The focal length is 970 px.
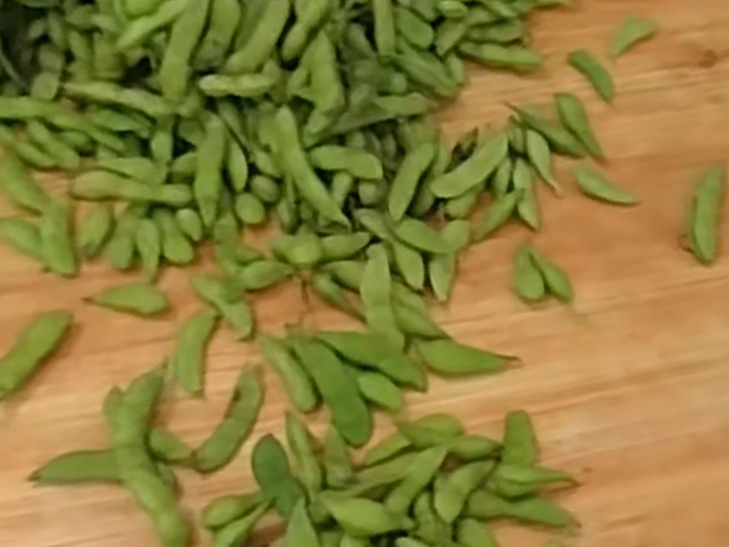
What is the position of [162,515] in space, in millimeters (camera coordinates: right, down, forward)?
(-68, 85, 349)

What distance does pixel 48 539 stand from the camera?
36.4 centimetres

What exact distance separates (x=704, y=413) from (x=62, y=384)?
0.819 ft

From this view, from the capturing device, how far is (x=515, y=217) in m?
0.426

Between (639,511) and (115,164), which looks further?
(115,164)

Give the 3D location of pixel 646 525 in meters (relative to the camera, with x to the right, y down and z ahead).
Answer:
(0.102, 0.091, 0.336)

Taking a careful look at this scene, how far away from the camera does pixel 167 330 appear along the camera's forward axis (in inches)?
16.32

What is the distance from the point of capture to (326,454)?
362 mm

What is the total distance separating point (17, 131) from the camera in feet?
1.576

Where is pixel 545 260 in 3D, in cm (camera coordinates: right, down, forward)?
(7.8, -0.6, 41.1)

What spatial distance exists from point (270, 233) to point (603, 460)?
0.581 ft

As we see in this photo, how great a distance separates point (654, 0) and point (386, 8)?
15.3cm

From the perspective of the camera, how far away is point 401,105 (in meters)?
0.455

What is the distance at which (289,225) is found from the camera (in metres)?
0.434

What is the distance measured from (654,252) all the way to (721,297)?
36 mm

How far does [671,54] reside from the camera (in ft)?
1.615

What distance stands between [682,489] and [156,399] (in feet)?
0.659

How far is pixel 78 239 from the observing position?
17.43 inches
